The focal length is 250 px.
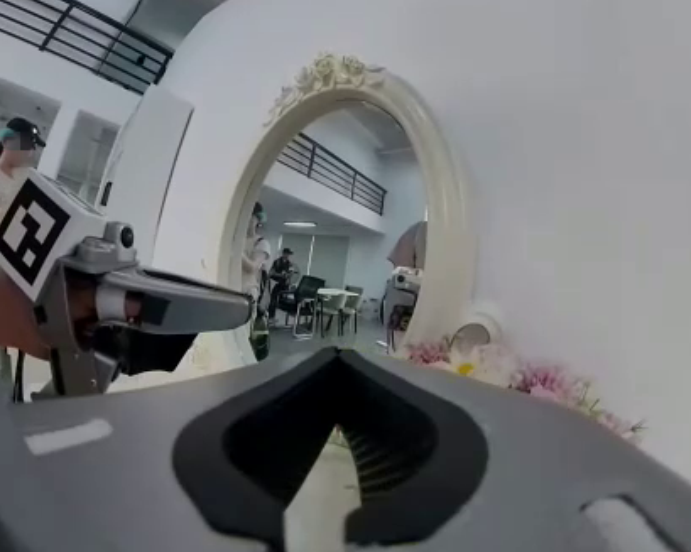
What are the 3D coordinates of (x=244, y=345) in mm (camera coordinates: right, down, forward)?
(-214, 153, 529)

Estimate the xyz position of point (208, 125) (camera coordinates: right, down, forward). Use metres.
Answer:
(-0.522, -0.552, 0.783)

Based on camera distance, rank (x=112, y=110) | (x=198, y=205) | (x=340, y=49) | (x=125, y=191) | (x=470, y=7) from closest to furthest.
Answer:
1. (x=470, y=7)
2. (x=340, y=49)
3. (x=198, y=205)
4. (x=125, y=191)
5. (x=112, y=110)

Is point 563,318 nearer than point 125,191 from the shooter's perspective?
Yes

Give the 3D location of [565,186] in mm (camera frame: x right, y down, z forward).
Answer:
(240, -87, 217)

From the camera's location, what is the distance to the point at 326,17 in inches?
17.51

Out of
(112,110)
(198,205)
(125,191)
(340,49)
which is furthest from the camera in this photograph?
(112,110)

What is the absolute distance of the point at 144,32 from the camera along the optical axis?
75.87 inches

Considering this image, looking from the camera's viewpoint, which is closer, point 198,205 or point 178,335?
point 178,335

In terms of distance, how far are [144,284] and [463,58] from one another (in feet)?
1.50

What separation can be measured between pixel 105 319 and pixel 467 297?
0.31 meters

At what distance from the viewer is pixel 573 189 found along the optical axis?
0.21 meters

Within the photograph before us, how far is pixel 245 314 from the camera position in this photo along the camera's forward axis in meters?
0.18

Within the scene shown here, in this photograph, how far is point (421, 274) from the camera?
0.30m

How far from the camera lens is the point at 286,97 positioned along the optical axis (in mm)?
439

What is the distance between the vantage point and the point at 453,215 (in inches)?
10.27

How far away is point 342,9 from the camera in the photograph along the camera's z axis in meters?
0.42

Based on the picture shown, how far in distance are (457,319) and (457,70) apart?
33.8 centimetres

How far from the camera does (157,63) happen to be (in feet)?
7.35

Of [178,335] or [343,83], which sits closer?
[178,335]

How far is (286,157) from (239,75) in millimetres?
544

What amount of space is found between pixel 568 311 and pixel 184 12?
4.56 meters

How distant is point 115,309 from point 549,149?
424mm
